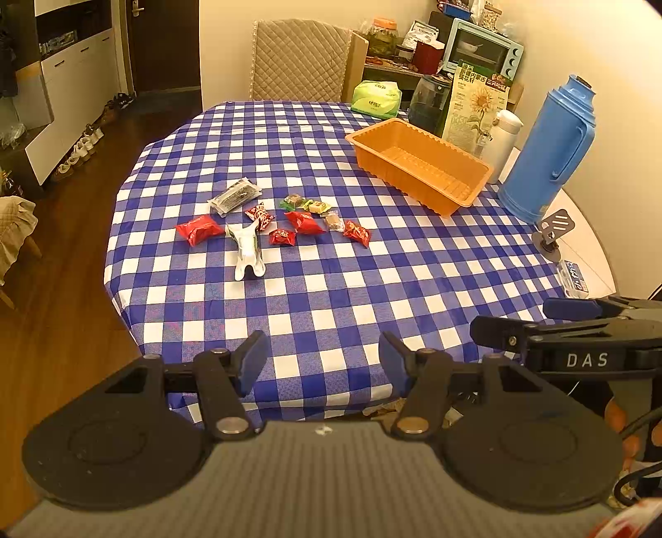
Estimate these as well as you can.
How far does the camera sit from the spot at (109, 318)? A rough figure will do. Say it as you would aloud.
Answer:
forty-three inches
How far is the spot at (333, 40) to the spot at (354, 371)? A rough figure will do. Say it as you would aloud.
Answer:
fifty-three inches
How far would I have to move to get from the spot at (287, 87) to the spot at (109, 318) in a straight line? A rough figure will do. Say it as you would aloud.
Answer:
fifty-one inches
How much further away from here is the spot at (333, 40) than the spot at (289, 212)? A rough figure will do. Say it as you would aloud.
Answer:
twenty-three inches
